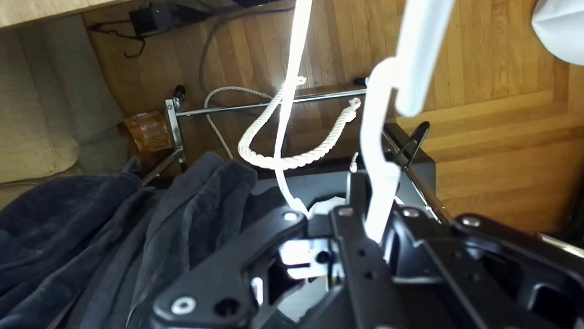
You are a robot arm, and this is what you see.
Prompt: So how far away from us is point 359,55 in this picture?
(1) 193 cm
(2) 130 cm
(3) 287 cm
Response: 2

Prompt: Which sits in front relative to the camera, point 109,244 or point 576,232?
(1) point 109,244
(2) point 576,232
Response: 1

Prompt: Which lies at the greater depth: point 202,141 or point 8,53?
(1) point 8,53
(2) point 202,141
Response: 2

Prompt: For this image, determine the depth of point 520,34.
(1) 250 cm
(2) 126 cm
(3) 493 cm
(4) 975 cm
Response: 2

